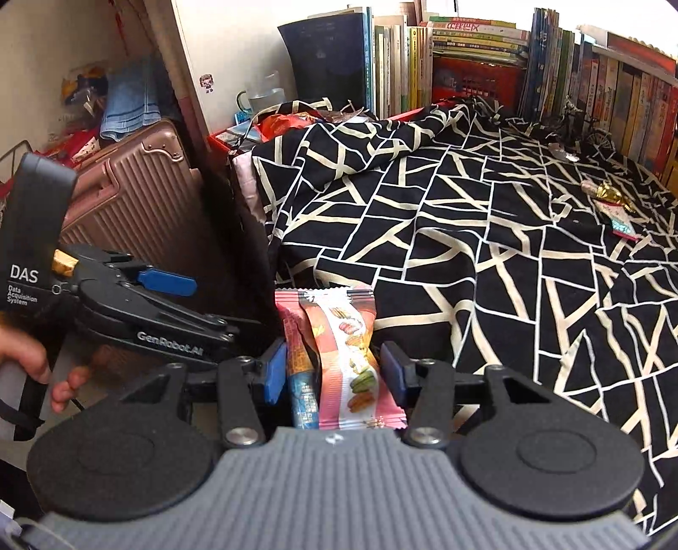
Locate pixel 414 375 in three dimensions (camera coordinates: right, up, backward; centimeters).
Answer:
(2.5, -3.3, -9.4)

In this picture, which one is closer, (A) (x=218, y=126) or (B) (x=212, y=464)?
(B) (x=212, y=464)

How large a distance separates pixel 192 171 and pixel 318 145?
32.3cm

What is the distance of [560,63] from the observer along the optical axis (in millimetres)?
401

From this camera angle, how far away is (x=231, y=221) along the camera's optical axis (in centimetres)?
70.7

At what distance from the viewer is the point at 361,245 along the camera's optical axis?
345 mm

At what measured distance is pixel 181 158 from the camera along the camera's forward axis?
1.793 ft

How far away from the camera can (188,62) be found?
1.557 ft

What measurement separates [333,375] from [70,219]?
2.133 feet

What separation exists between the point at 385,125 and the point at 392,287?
0.307 meters

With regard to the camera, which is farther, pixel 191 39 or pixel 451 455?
pixel 191 39

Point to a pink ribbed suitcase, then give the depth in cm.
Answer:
(131, 207), 53.4 cm

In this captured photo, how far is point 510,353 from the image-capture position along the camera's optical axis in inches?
9.03

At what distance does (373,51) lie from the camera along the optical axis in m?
0.475

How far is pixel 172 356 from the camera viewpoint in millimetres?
150

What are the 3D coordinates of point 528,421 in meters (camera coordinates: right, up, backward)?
(0.043, -0.033, -0.055)

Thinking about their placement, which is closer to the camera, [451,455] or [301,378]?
[451,455]

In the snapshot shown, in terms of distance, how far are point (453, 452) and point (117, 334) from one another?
0.507ft
